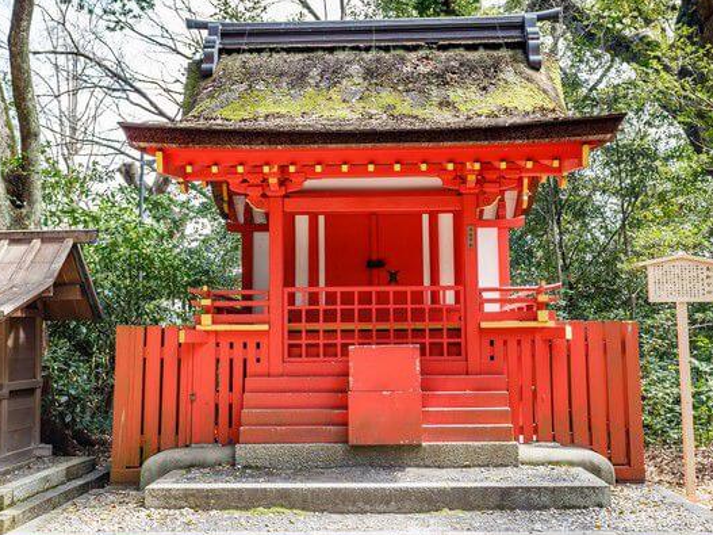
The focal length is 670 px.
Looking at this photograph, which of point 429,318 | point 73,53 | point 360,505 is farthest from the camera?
point 73,53

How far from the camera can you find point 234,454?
6.38 m

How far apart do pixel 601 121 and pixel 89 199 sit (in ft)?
28.7

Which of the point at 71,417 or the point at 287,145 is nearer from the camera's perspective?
the point at 287,145

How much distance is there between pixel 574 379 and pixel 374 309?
218 cm

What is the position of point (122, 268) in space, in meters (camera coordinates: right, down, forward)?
(-3.31, 0.02, 9.40)

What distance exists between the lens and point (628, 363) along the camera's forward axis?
6.79 meters

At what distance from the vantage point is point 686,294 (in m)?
6.16

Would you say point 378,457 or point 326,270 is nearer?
point 378,457

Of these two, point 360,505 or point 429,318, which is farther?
point 429,318

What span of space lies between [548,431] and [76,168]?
14.5 metres

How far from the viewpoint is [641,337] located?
10288mm

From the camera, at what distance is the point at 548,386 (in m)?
6.84

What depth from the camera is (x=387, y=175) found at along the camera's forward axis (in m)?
6.84

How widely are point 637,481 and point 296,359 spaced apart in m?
3.63

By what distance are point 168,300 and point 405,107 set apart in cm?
483

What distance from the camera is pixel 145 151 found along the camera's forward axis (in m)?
6.33

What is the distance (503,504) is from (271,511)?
189 centimetres

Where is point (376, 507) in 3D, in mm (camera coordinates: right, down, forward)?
(166, 1958, 5462)

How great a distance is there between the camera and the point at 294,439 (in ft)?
21.0

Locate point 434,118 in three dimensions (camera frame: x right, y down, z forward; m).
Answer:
(0.85, -1.62, 7.23)

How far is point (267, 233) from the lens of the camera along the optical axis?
9.22 m

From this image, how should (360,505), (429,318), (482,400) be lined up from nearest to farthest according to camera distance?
(360,505)
(482,400)
(429,318)
